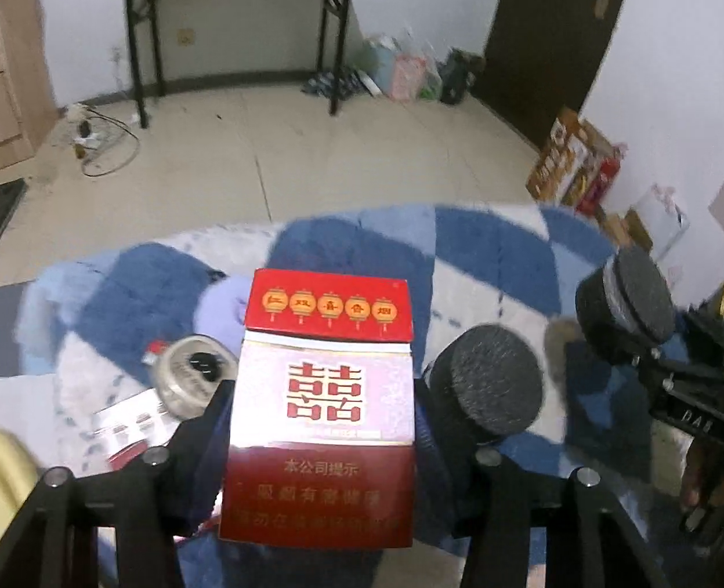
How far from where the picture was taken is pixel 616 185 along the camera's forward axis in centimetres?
129.7

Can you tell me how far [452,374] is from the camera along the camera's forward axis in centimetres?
18.5

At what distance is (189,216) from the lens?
96.6 cm

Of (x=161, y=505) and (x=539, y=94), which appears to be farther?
(x=539, y=94)

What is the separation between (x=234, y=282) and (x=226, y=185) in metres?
0.99

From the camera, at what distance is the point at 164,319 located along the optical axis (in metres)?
0.22

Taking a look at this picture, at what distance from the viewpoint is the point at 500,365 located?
0.19 meters

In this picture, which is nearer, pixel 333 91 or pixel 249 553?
pixel 249 553

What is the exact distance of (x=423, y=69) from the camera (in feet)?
5.39

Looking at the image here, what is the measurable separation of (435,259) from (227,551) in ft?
0.86

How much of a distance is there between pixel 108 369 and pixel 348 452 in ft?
0.61

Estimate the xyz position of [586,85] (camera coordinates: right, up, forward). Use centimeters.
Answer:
(112.7, 99.7, 127.2)

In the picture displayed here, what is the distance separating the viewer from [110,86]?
125.7 centimetres

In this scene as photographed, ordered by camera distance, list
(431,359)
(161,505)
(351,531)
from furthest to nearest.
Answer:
(431,359), (351,531), (161,505)

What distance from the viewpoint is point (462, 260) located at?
11.85 inches

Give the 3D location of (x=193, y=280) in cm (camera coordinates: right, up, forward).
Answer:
(-12.1, 1.0, 23.9)

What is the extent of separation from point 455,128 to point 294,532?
6.238 ft

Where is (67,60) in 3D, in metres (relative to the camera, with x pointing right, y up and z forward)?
(-1.392, 1.179, 1.009)

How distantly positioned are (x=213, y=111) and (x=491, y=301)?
5.118 feet

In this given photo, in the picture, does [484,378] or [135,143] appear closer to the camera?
[484,378]

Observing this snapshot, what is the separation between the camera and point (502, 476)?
72 mm

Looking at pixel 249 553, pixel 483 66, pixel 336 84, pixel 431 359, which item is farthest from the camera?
pixel 483 66
